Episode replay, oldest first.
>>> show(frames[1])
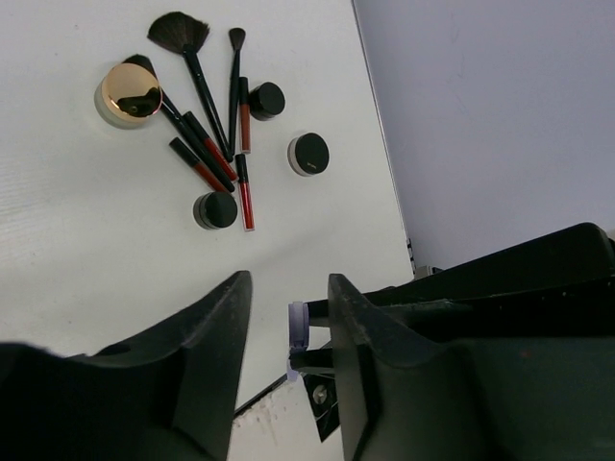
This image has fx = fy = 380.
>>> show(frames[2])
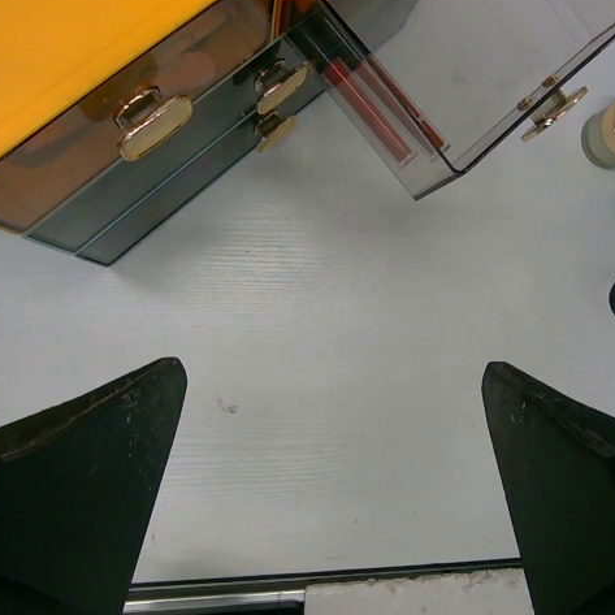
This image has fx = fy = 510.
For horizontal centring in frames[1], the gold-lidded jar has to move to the right.
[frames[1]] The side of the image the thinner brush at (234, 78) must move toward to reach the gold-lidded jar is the left.
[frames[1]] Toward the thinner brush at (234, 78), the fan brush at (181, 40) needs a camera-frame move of 5.6 cm to the right, 2.8 cm down and 4.6 cm forward.
